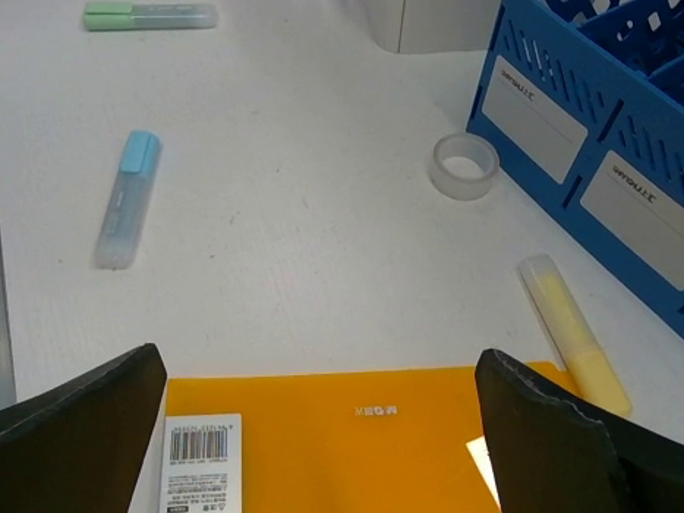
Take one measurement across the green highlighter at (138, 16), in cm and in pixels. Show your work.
Actual size: about 11.8 cm
Edge pixels: (84, 16), (217, 16)
Size in pixels = 217 - 84 = 133 px
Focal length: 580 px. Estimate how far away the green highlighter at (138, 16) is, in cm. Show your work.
Distance = focal length * actual size / size in pixels = 580 * 11.8 / 133 = 51.5 cm
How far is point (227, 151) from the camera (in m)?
0.444
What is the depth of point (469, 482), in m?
0.317
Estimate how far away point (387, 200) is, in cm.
42.4
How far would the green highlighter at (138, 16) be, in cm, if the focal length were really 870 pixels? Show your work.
Distance = focal length * actual size / size in pixels = 870 * 11.8 / 133 = 77.2 cm
